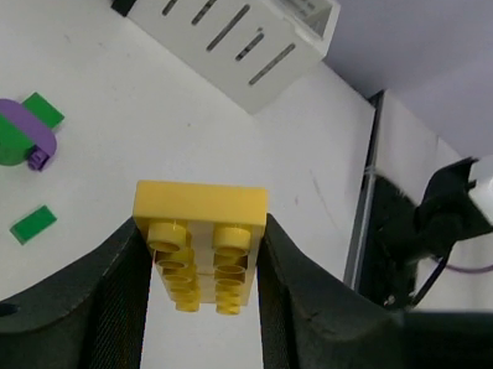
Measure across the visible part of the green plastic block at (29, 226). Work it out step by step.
Physical span ≈ 3.3 cm
Endpoints: (15, 236), (51, 211)
Span in the image = sqrt((51 - 15)^2 + (236 - 211)^2) = 44 px
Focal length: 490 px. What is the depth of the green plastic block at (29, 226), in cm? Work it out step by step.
Distance from the camera = focal length * physical span / span in the image = 490 * 3.3 / 44 = 36.8 cm
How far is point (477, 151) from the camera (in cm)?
83.0
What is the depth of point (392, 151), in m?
0.73
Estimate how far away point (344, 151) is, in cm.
67.6
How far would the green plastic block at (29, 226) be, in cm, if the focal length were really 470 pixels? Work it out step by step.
Distance from the camera = focal length * physical span / span in the image = 470 * 3.3 / 44 = 35.2 cm
